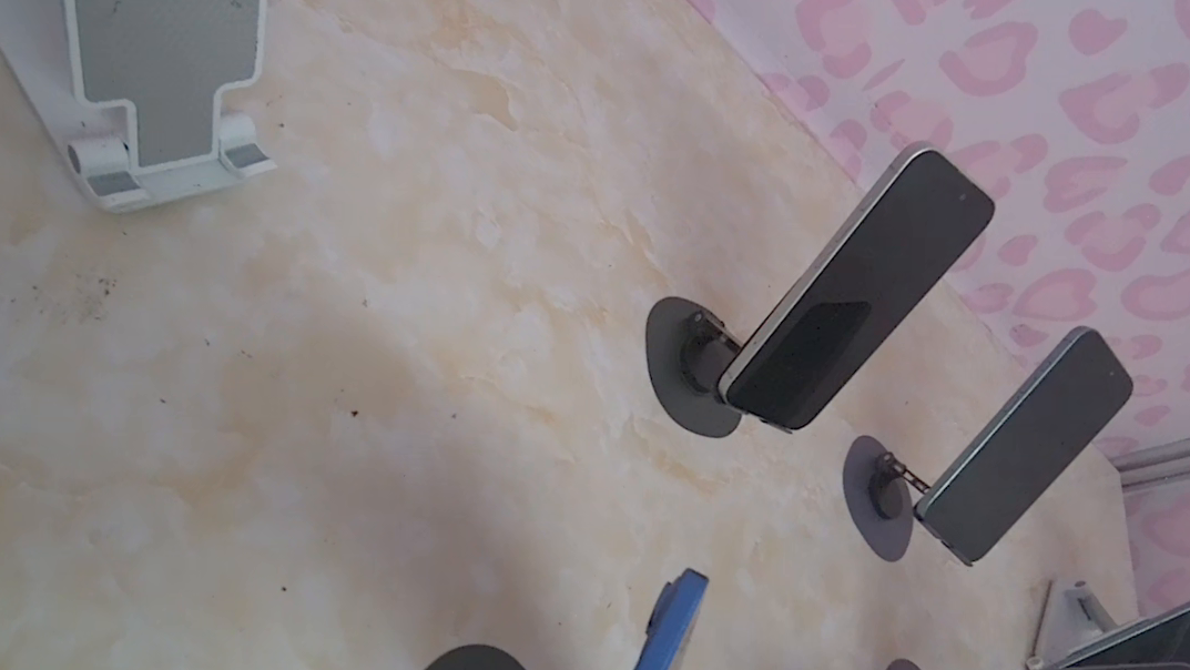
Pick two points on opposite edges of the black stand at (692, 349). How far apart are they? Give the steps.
Actual size ≈ 8.0 cm
Endpoints: (692, 301), (694, 432)
Size in the image = √((694 - 692)² + (432 - 301)²) = 131 px
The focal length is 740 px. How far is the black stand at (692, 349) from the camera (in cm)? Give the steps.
Distance from the camera = focal length × actual size / size in the image = 740 × 8.0 / 131 = 45.2 cm
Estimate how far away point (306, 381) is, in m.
0.303
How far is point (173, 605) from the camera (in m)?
0.253
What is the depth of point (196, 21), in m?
0.247
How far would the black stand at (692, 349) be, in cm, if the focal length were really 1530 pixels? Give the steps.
Distance from the camera = focal length × actual size / size in the image = 1530 × 8.0 / 131 = 93.4 cm
